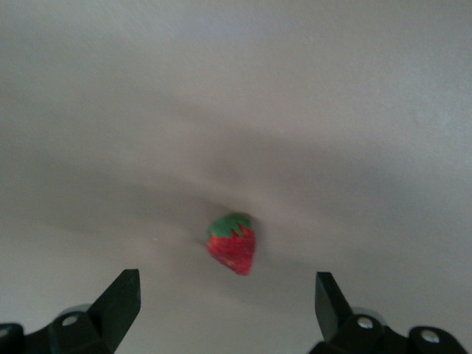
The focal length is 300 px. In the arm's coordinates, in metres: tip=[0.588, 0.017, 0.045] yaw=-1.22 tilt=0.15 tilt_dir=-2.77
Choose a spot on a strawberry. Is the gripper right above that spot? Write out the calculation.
Strawberry: at (231, 237)
Where the gripper would land: (232, 257)
Error right in the picture ~ 0.000 m
Error up in the picture ~ 0.013 m
Picture right, in the arm's axes = (cos(yaw), sin(yaw)) = (cos(-1.22), sin(-1.22)) = (0.344, -0.939)
Picture up, in the arm's axes = (-sin(yaw), cos(yaw)) = (0.939, 0.344)
Move = error right * picture right + error up * picture up = 0.000 * (0.344, -0.939) + 0.013 * (0.939, 0.344) = (0.012, 0.004) m
New position = tip + move = (0.588, 0.017) + (0.012, 0.004) = (0.600, 0.021) m
Distance to move = sqrt(0.012**2 + 0.004**2) = 0.013 m
Lined up (within 0.02 m)? 0.013 < 0.02, so yes
